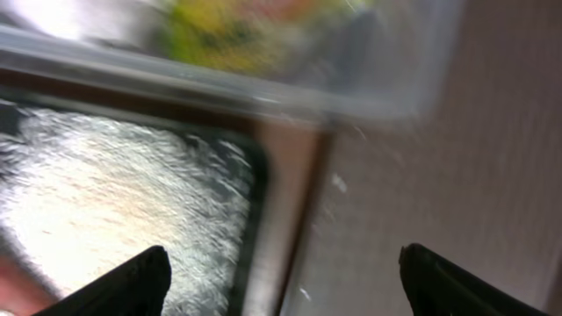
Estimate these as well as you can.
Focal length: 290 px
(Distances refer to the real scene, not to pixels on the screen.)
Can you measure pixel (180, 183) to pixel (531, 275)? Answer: 35.0 cm.
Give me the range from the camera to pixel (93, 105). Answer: 17.8 cm.
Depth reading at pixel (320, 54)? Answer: 20.4 cm.
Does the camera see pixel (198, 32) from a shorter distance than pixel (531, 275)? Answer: Yes.
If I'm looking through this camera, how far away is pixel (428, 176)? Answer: 24.3 cm.
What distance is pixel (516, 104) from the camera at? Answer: 25.5 cm.
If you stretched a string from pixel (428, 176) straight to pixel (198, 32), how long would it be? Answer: 21.1 cm.
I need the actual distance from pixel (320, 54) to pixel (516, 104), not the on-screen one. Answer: 19.2 cm.
